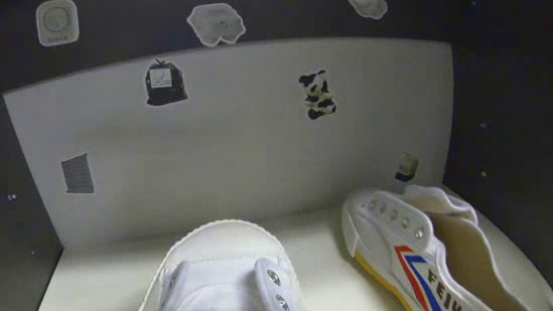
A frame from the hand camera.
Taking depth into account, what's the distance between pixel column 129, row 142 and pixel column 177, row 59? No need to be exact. Straight line: 0.09 m.
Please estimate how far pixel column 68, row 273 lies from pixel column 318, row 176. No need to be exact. My estimate is 0.28 m.
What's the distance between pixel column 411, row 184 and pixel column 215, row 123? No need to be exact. Best guess: 0.26 m.
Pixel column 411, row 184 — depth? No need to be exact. Around 0.38 m.
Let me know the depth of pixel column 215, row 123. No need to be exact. 0.28 m from the camera.
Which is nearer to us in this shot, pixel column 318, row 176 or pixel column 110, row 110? I'd say pixel column 110, row 110.
